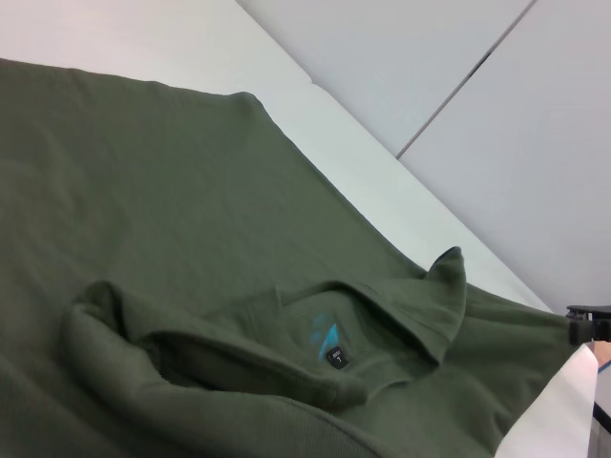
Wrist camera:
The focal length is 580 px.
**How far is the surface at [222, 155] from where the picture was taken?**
The estimated depth of the surface at [222, 155] from the camera is 513 mm.

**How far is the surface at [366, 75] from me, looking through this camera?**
Looking through the camera, the surface at [366, 75] is about 939 mm away.

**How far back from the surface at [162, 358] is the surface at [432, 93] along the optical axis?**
From the camera, the surface at [432, 93] is more distant than the surface at [162, 358] by 591 mm.

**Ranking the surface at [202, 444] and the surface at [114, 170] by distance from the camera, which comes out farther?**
Ranking the surface at [202, 444] and the surface at [114, 170] by depth, the farther comes out as the surface at [114, 170].

